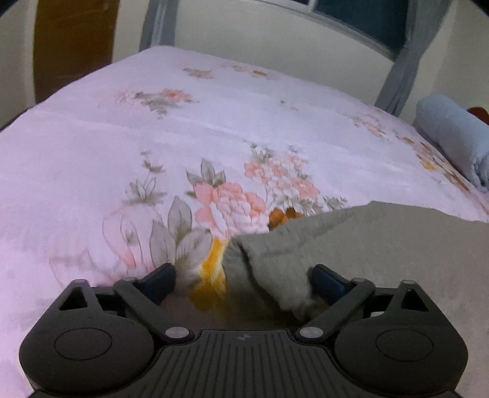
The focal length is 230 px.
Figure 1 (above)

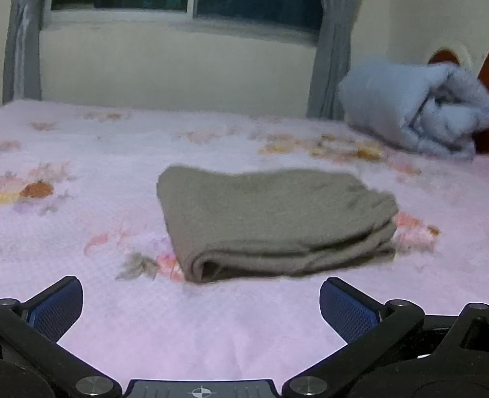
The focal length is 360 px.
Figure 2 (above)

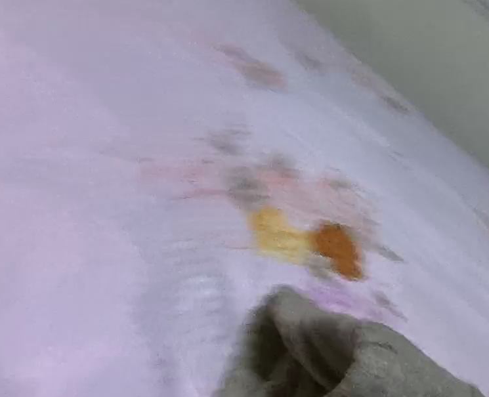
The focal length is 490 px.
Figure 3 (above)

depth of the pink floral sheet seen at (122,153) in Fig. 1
approx. 20.1cm
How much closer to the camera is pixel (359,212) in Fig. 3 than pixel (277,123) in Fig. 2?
91.4cm
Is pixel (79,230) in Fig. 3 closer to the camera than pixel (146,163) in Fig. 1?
no
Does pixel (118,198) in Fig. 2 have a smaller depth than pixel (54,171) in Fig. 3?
no
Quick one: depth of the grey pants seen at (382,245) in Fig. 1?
approx. 17.6cm
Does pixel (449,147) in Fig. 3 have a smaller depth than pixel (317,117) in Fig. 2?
yes
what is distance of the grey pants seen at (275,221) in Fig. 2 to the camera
approx. 42.5cm
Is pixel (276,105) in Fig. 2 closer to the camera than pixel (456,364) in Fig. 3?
no
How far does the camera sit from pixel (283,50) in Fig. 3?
approx. 79.3cm
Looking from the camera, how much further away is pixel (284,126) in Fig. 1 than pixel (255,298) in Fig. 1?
approx. 21.4cm
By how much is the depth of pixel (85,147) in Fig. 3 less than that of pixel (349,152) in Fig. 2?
74.7cm
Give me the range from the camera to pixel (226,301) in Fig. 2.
approx. 33.0cm
